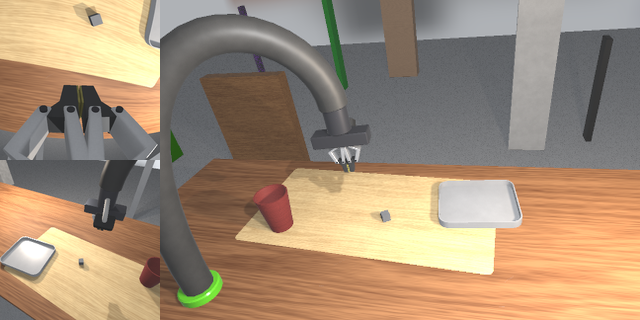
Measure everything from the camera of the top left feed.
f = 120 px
Question: I want the one farther from the camera, the block at 95,19 or the spot at 44,98.
a: the block at 95,19
b: the spot at 44,98
Answer: b: the spot at 44,98

Question: If I'm looking through this camera, how far away is the spot at 25,18?
a: 83.3 centimeters
b: 42.3 centimeters
c: 21.5 centimeters
d: 10.9 centimeters
Answer: c: 21.5 centimeters

Question: When you look at this photo, can you tell me which of the two, the spot at 67,2 or the spot at 113,67, is positioned farther away from the camera that took it?
a: the spot at 113,67
b: the spot at 67,2
Answer: a: the spot at 113,67

